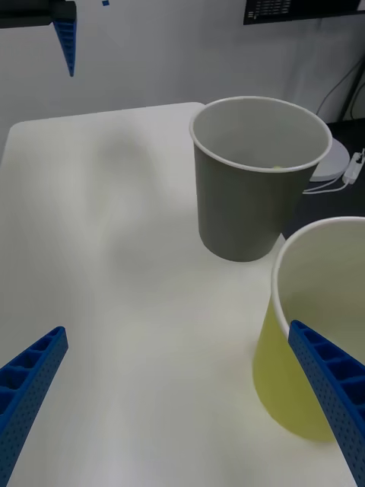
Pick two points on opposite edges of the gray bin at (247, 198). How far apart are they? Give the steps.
Real size ≈ 27.5 cm
Opposite edges: (201, 239), (280, 100)
Size in the image = √((280 − 201)² + (239 − 100)²) = 160 px
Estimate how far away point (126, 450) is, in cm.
37.6
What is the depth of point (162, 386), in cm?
42.6
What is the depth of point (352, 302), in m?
0.393
